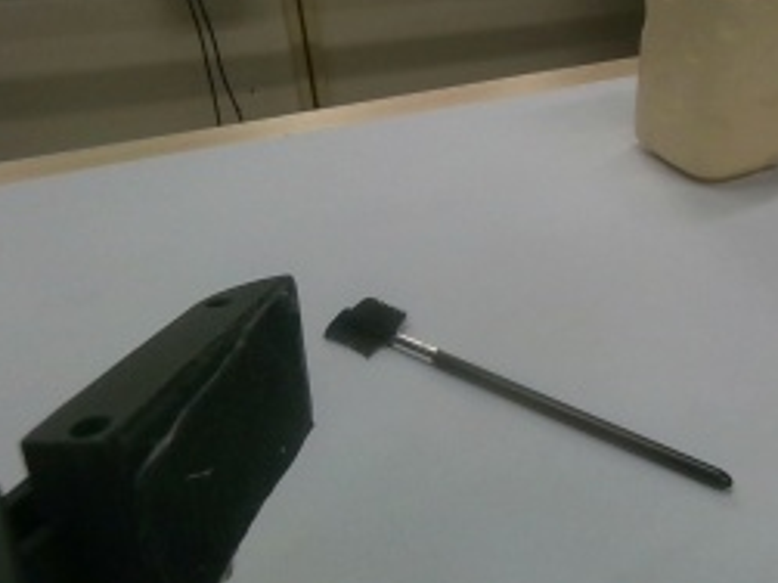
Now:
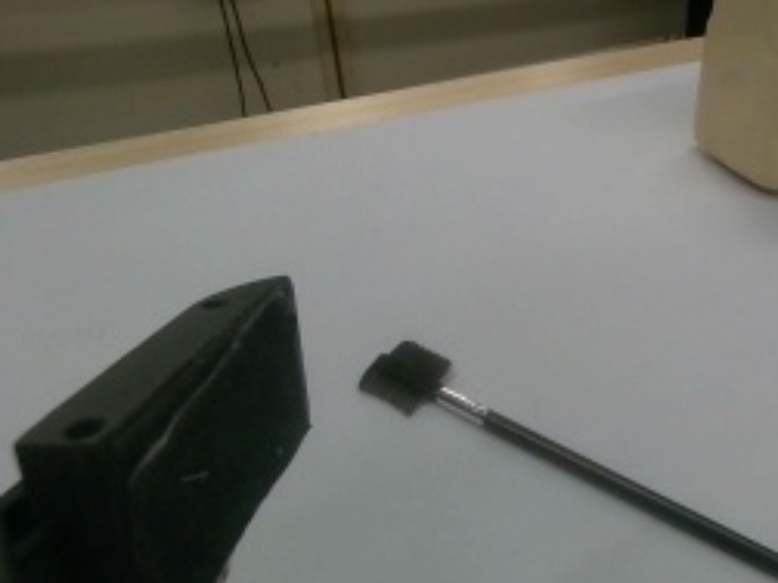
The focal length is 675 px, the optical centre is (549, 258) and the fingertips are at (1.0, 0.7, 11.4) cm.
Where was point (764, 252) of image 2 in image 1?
[695, 231]
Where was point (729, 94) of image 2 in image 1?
[662, 93]
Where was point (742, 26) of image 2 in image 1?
[669, 32]
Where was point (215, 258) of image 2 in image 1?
[197, 241]
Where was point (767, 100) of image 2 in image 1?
[692, 96]
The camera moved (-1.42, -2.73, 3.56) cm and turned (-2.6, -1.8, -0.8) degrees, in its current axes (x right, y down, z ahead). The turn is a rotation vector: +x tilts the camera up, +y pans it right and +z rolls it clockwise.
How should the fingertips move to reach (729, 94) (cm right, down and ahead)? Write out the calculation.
Same point in image 1: (662, 93)
Lens distortion: small
With the camera's turn undone = (662, 93) rotated by (2.6, 1.8, 0.8) degrees = (688, 61)
Disparity in x = 688 - 729 = -41 px
Pixels from centre = 688 - 549 = 139 px
Depth = (focal length * move right - pixels from centre * move ahead) / disparity = (675 * (-1.42) - 139 * 3.56) / (-41) = (-958.5 - 494.84) / (-41) = -1453.34 / (-41) = 35.4 cm
Right of the camera = (x - centre x) * depth / focal length = (729 - 549) * 35.4 / 675 = 9.4 cm
Down from the camera = (y - centre y) * depth / focal length = (94 - 258) * 35.4 / 675 = -8.6 cm
From the fingertips = (right, down, depth) - fingertips = (9.4, -8.6, 35.4) - (1.0, 0.7, 11.4) = (8.4, -9.3, 24.0) cm
Between the fingers? no
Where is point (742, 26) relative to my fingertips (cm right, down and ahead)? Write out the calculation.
Same point in image 1: (669, 32)
Lens distortion: small
With the camera's turn undone = (669, 32) rotated by (2.6, 1.8, 0.8) degrees = (697, -2)
Disparity in x = 697 - 742 = -45 px
Pixels from centre = 697 - 549 = 148 px
Depth = (focal length * move right - pixels from centre * move ahead) / disparity = (675 * (-1.42) - 148 * 3.56) / (-45) = (-958.5 - 526.88) / (-45) = -1485.38 / (-45) = 33.0 cm
Right of the camera = (x - centre x) * depth / focal length = (742 - 549) * 33.0 / 675 = 9.4 cm
Down from the camera = (y - centre y) * depth / focal length = (26 - 258) * 33.0 / 675 = -11.3 cm
From the fingertips = (right, down, depth) - fingertips = (9.4, -11.3, 33.0) - (1.0, 0.7, 11.4) = (8.4, -12.0, 21.6) cm
Between the fingers? no
